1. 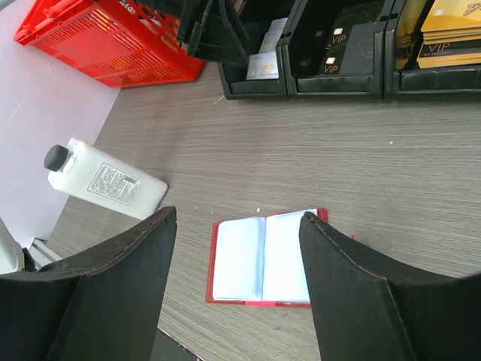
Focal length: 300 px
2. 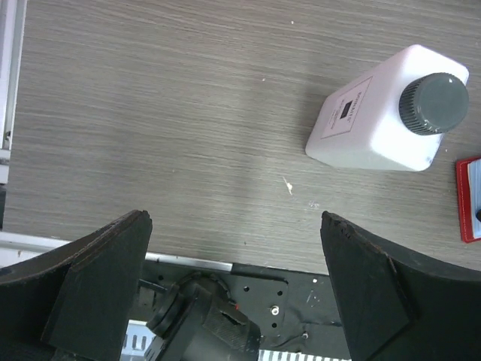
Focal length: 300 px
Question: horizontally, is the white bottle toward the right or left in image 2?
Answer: Right

